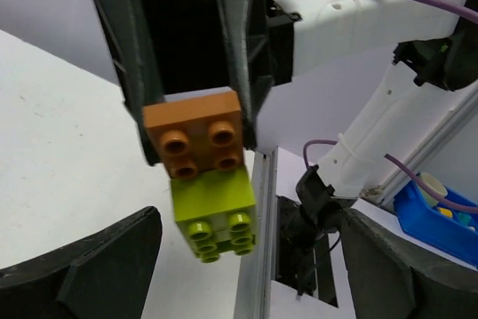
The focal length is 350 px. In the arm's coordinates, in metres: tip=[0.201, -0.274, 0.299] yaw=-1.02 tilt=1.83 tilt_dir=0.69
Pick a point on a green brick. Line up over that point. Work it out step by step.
Green brick: pixel (213, 203)
Spot straight below the gripper: (232, 240)
Gap right in the image ≈ -0.018 m
Gap up in the image ≈ -0.012 m (measured parallel to the ground, though from here the point appears above the landing spot)
Image right, in the arm's axes = (cos(yaw), sin(yaw)) = (cos(-1.02), sin(-1.02)) = (0.523, -0.852)
Image up, in the arm's axes = (-sin(yaw), cos(yaw)) = (0.852, 0.523)
Move = gap right · image right + gap up · image up = -0.018 · (0.523, -0.852) + (-0.012) · (0.852, 0.523) = (-0.020, 0.009) m
Goal = tip + move = (0.201, -0.274) + (-0.020, 0.009) = (0.181, -0.265) m
Distance to move = √((-0.020)² + 0.009²) = 0.022 m
Lined up before the move (within 0.02 m)? 0.022 ≥ 0.02, so no
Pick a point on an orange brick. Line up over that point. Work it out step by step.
Orange brick: pixel (194, 132)
Spot straight below the gripper: (232, 240)
Gap right in the image ≈ -0.035 m
Gap up in the image ≈ -0.009 m (measured parallel to the ground, though from here the point appears above the landing spot)
Image right, in the arm's axes = (cos(yaw), sin(yaw)) = (cos(-1.02), sin(-1.02)) = (0.523, -0.852)
Image up, in the arm's axes = (-sin(yaw), cos(yaw)) = (0.852, 0.523)
Move = gap right · image right + gap up · image up = -0.035 · (0.523, -0.852) + (-0.009) · (0.852, 0.523) = (-0.026, 0.025) m
Goal = tip + move = (0.201, -0.274) + (-0.026, 0.025) = (0.175, -0.249) m
Distance to move = √((-0.026)² + 0.025²) = 0.036 m
Lined up before the move (within 0.02 m)? 0.036 ≥ 0.02, so no
